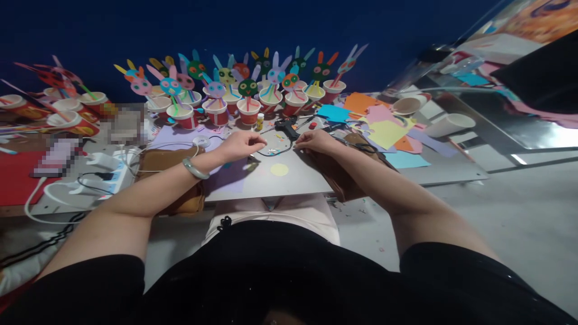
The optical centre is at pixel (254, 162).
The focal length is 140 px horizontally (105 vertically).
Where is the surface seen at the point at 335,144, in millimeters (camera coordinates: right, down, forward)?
(186, -54, 330)

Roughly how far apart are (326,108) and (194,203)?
1.917ft

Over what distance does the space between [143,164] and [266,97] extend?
440mm

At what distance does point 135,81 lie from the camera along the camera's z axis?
346 mm

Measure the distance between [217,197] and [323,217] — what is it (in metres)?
0.36

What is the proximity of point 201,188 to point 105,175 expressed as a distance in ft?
0.79

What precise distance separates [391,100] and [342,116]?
24.9cm

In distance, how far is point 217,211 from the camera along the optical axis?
20.19 inches

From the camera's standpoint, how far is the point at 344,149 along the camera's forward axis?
0.32 m

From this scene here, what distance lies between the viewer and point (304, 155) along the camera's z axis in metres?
0.42

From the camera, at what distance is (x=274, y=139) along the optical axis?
0.46 meters

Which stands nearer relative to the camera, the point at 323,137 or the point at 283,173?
the point at 323,137

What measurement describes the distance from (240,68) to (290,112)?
0.754 feet

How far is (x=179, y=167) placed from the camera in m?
0.26

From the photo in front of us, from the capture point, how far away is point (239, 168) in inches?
15.78

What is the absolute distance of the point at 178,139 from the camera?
447 millimetres

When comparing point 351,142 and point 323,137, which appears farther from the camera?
point 351,142

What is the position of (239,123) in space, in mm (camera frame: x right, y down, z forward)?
(-49, -174, 491)

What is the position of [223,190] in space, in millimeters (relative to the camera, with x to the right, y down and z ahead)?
(-80, 99, 373)

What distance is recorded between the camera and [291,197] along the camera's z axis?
1.934 ft
